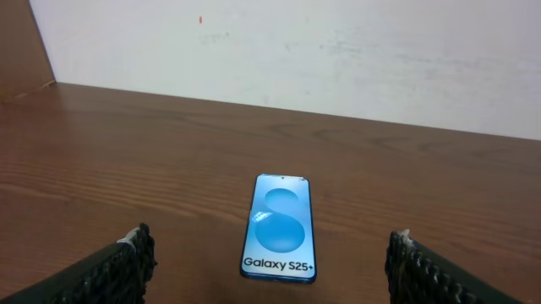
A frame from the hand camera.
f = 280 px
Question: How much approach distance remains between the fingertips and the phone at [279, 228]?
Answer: 6.7 in

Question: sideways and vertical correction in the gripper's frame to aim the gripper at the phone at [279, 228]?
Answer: right: 0.3 in, down: 5.5 in

